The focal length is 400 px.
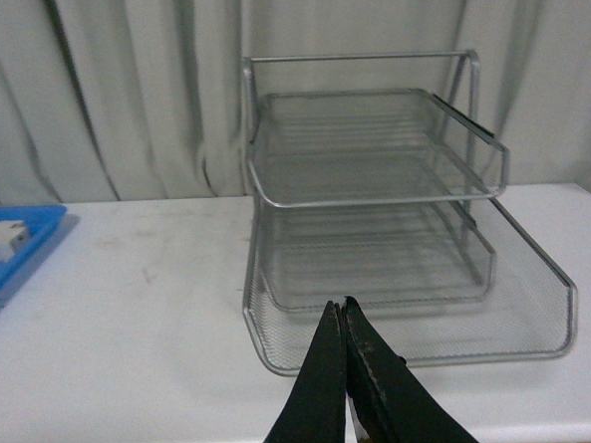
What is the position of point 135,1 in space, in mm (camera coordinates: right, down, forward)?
(-226, -311, 551)

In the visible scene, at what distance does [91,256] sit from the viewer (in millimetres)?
584

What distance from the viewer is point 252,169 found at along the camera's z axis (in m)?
0.405

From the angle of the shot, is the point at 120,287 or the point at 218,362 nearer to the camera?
the point at 218,362

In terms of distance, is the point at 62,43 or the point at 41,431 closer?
the point at 41,431

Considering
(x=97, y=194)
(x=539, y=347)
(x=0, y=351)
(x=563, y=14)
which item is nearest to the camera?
(x=539, y=347)

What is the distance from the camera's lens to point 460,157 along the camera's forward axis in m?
0.537

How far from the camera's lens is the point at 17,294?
0.517 meters

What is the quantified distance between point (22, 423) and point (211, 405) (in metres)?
0.180

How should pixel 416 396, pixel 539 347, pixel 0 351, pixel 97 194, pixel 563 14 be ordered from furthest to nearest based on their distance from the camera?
pixel 97 194
pixel 563 14
pixel 0 351
pixel 539 347
pixel 416 396

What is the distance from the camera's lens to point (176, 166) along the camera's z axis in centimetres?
69.2

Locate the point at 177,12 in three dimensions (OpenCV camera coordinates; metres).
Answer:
(-0.170, -0.302, 0.565)

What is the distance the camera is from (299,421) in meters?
0.063

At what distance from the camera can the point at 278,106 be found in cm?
66.7

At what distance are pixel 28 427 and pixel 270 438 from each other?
427 millimetres

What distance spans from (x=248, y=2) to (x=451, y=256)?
45.4cm

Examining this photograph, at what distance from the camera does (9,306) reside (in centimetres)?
49.9

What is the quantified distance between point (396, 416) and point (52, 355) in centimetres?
48.1

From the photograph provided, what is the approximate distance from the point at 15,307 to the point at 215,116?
391 mm

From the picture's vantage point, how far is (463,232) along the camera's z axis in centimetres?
56.4

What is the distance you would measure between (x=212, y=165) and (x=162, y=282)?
9.60 inches

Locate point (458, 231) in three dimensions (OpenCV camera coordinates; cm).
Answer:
(23.6, 1.4, 57.4)
